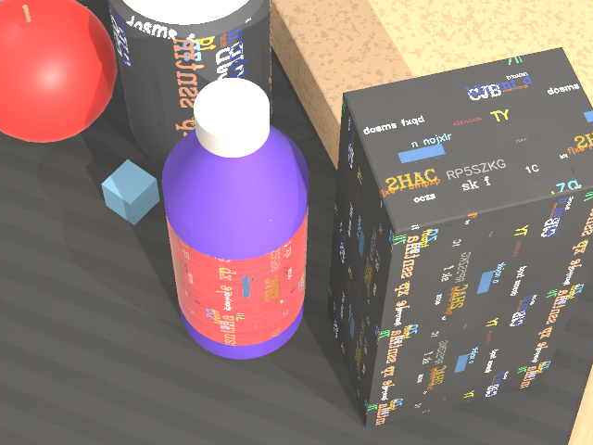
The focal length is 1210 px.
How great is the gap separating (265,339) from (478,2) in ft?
0.749

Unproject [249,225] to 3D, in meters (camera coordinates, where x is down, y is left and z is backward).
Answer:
(0.001, 0.019, -0.498)

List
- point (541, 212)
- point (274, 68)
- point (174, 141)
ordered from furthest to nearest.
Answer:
point (274, 68)
point (174, 141)
point (541, 212)

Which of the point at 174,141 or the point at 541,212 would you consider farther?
the point at 174,141

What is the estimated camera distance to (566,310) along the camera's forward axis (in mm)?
523

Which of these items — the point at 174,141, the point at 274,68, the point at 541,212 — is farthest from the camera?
the point at 274,68

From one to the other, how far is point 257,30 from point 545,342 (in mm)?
199

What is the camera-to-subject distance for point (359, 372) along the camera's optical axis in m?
0.556

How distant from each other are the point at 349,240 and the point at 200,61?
12.3 cm

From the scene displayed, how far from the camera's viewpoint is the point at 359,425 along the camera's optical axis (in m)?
0.576

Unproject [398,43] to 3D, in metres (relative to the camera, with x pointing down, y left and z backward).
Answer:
(-0.097, -0.055, -0.650)

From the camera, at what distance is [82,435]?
57.2cm

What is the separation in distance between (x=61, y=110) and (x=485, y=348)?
0.248 m

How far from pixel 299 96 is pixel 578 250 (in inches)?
9.56

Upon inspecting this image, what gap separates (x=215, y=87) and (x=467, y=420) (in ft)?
0.693

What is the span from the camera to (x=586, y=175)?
0.440m

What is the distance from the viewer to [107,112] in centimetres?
67.5

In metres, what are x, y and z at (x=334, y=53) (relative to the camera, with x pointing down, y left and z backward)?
(-0.090, -0.020, -0.646)

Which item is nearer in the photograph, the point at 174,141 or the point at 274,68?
the point at 174,141

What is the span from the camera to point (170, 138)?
62.5cm

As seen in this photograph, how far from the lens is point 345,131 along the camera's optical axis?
0.472 metres

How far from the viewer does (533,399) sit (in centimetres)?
58.5
